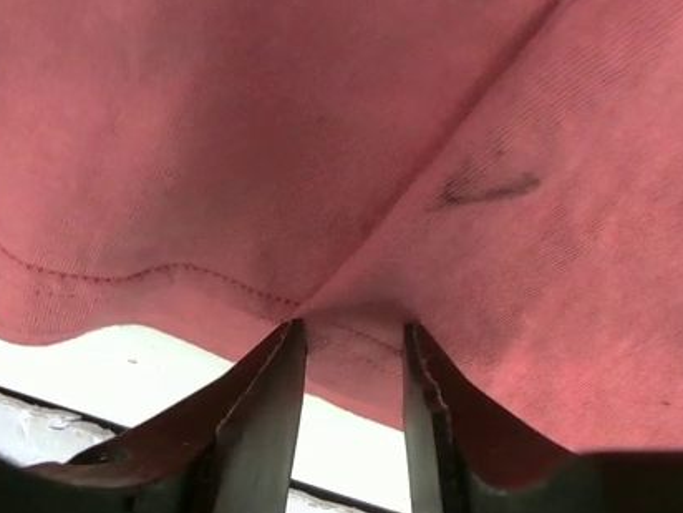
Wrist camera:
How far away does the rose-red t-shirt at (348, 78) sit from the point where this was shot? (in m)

about 0.111 m

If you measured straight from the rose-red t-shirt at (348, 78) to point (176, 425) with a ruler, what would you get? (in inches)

about 2.4 in

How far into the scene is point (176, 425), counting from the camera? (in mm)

about 90 mm

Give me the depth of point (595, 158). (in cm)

about 11.1 cm

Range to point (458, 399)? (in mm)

about 100 mm

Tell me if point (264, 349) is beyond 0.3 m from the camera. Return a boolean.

false

